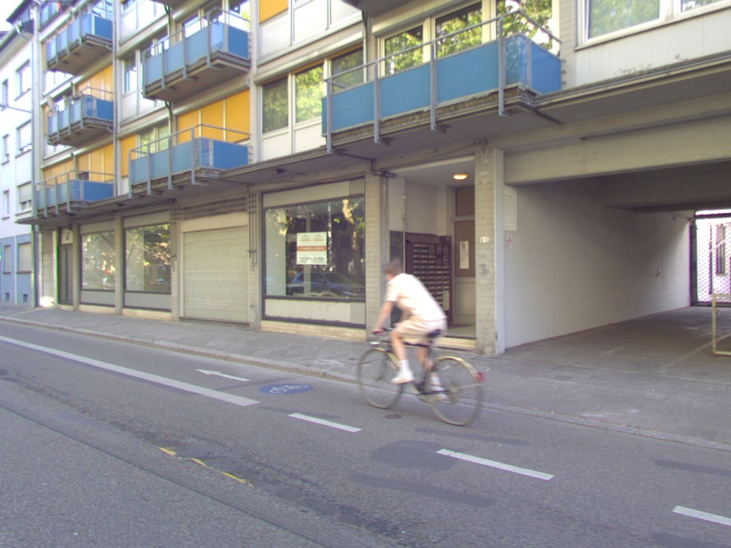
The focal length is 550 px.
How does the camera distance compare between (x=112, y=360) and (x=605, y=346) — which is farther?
(x=112, y=360)

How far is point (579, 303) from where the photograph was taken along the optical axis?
460 inches

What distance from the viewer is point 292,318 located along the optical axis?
1273 cm

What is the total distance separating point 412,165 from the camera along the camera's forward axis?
10.3m

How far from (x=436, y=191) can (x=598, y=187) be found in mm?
3756

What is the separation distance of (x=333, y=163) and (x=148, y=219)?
29.9ft

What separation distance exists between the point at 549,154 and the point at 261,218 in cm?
730

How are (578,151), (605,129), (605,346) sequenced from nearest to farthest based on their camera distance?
(605,129), (578,151), (605,346)

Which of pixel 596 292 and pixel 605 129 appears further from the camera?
pixel 596 292

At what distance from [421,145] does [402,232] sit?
206 cm

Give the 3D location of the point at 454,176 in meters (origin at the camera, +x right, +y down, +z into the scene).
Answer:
(1.77, -1.89, 10.81)

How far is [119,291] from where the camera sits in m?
19.0

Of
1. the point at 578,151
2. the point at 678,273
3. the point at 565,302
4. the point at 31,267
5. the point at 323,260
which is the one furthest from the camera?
the point at 31,267

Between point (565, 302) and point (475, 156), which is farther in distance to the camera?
point (565, 302)

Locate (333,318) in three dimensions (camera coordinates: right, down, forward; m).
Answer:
(-0.70, 0.93, 11.80)

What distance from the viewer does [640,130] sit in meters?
7.94

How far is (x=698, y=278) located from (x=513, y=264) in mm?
13053

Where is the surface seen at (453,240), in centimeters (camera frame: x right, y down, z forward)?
(202, -74, 1245)

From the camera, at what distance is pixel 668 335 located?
10863 millimetres

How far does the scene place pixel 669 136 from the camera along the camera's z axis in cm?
765

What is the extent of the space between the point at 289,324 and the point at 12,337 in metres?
7.88

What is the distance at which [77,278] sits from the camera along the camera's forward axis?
2173 cm

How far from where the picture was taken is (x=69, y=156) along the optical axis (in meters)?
22.3
